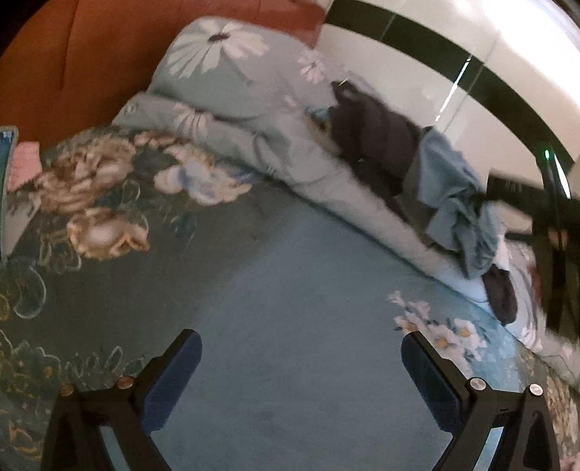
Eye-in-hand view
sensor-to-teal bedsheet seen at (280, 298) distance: 262 millimetres.
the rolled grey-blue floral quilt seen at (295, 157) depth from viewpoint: 388 millimetres.
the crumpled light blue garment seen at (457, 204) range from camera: 351 millimetres.
